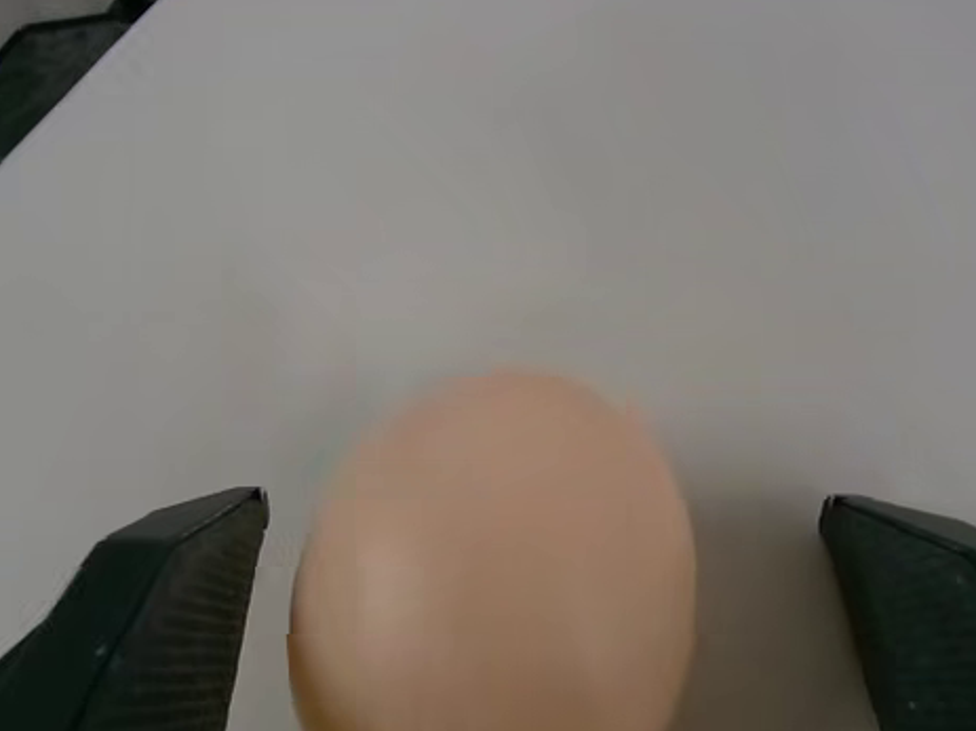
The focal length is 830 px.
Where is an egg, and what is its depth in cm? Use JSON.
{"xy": [494, 611], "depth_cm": 7.6}
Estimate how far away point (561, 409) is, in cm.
9.0
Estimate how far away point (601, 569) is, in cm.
7.9
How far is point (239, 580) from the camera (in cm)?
9.2
